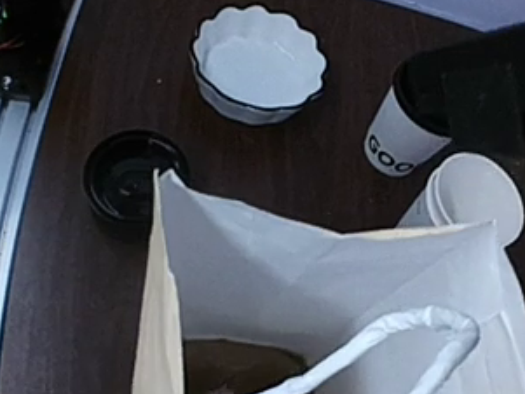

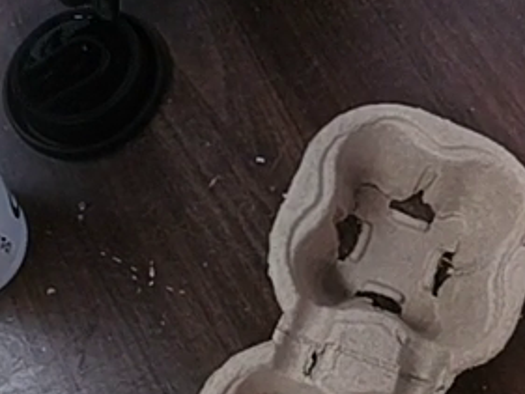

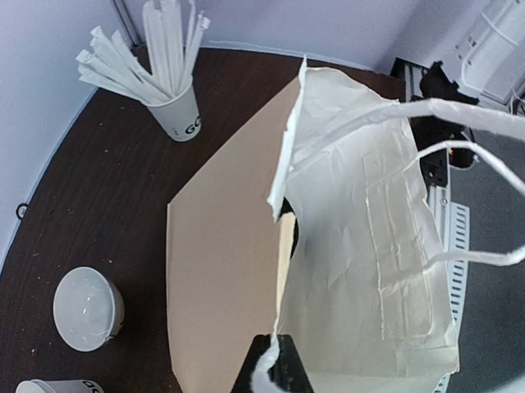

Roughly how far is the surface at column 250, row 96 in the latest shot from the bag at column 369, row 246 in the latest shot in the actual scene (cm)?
approximately 39.9 cm
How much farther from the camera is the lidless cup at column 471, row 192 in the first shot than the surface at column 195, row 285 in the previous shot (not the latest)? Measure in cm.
18.3 cm
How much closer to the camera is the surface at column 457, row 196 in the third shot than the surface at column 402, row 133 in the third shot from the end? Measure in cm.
14.9 cm
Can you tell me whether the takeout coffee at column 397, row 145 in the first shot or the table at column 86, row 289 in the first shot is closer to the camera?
the table
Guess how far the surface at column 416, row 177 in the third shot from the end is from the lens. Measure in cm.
approximately 61.5 cm
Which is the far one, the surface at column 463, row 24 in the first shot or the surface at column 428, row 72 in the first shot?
the surface at column 463, row 24 in the first shot
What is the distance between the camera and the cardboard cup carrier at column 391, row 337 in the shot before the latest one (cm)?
approximately 23.5 cm
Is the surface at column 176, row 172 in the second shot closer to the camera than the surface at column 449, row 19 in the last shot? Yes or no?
yes
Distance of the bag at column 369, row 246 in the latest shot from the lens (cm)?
approximately 20.2 cm
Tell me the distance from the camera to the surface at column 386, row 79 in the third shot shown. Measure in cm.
approximately 50.6 cm
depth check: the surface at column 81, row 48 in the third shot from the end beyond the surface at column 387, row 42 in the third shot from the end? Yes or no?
no
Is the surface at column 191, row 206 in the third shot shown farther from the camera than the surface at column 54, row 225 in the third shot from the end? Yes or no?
no
